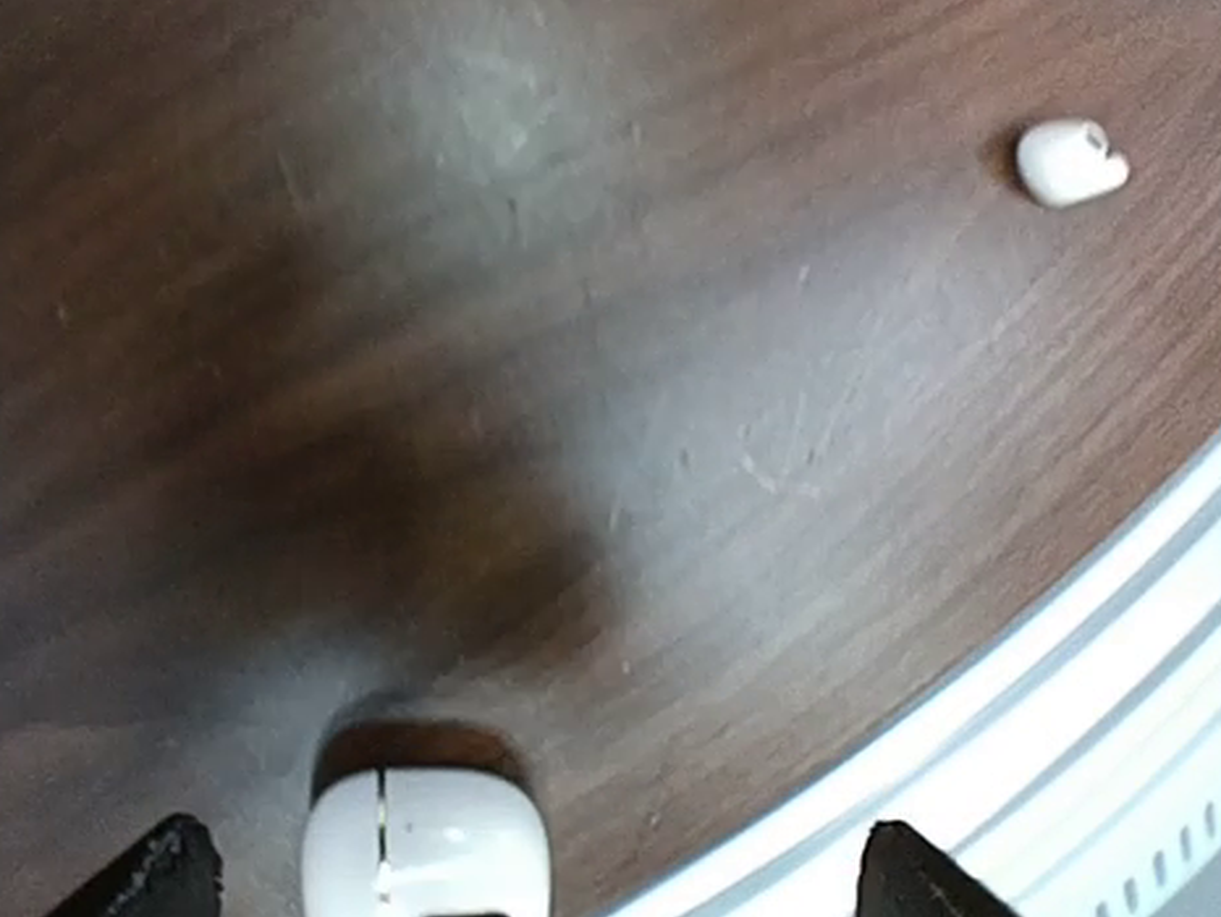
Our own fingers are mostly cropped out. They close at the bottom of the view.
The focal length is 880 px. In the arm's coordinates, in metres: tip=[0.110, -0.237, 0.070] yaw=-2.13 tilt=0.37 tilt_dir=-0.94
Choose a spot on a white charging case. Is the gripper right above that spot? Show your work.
White charging case: pixel (428, 863)
Where the gripper would land: (488, 681)
Error right in the image ≈ -0.012 m
Error up in the image ≈ -0.025 m
Image right, in the arm's axes = (cos(yaw), sin(yaw)) = (cos(-2.13), sin(-2.13)) = (-0.531, -0.848)
Image up, in the arm's axes = (-sin(yaw), cos(yaw)) = (0.848, -0.531)
Move = error right * image right + error up * image up = -0.012 * (-0.531, -0.848) + (-0.025) * (0.848, -0.531) = (-0.015, 0.023) m
Goal = tip + move = (0.110, -0.237) + (-0.015, 0.023) = (0.095, -0.214) m
Length of the move = sqrt((-0.015)^2 + 0.023^2) = 0.027 m
Lined up (within 0.02 m)? 0.027 >= 0.02, so no
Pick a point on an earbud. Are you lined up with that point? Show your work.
Earbud: pixel (1067, 163)
Where the gripper would land: (488, 681)
Error right in the image ≈ 0.110 m
Error up in the image ≈ 0.099 m
Image right, in the arm's axes = (cos(yaw), sin(yaw)) = (cos(-2.13), sin(-2.13)) = (-0.531, -0.848)
Image up, in the arm's axes = (-sin(yaw), cos(yaw)) = (0.848, -0.531)
Move = error right * image right + error up * image up = 0.110 * (-0.531, -0.848) + 0.099 * (0.848, -0.531) = (0.026, -0.146) m
Goal = tip + move = (0.110, -0.237) + (0.026, -0.146) = (0.136, -0.383) m
Length of the move = sqrt(0.026^2 + (-0.146)^2) = 0.148 m
Lined up (within 0.02 m)? 0.148 >= 0.02, so no
